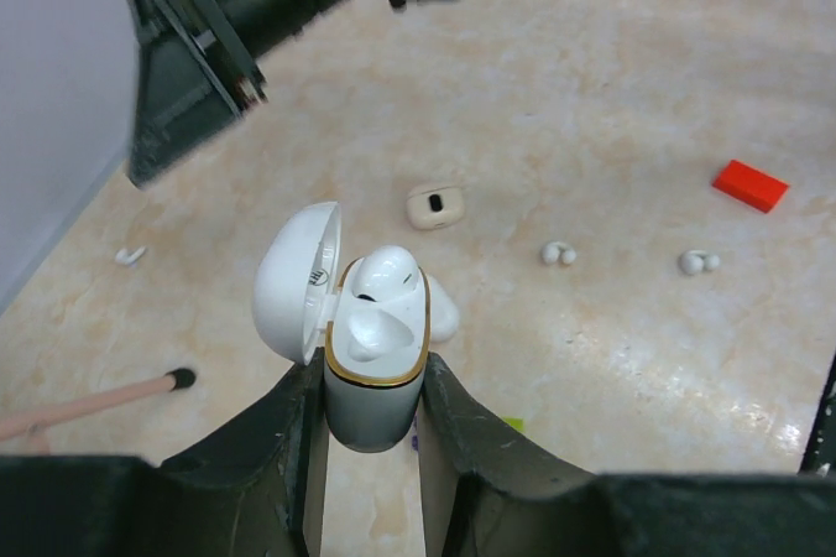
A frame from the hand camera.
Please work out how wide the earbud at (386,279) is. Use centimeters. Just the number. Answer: 1.6
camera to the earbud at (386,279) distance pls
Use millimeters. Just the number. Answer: 120
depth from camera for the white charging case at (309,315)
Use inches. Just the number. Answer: 4.6
